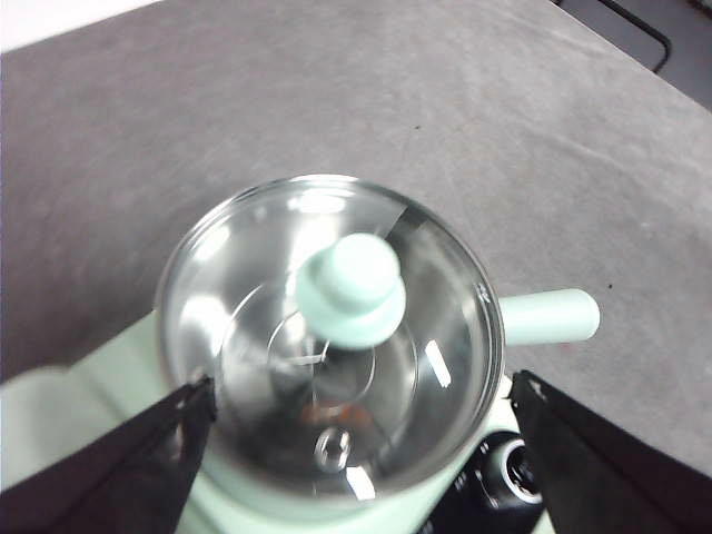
<question>Check which of the surface at column 130, row 405 and the surface at column 369, row 412 is farther from the camera.</question>
<answer>the surface at column 130, row 405</answer>
<question>Estimate the camera's range to the surface at column 16, row 96.</question>
<answer>approximately 429 mm</answer>
<question>How long would a straight line from the surface at column 21, row 305 to the surface at column 369, row 412 be?</question>
<answer>approximately 261 mm</answer>
<question>Checking: how far is the surface at column 530, row 39 from the surface at column 16, row 96?</question>
<answer>approximately 580 mm</answer>
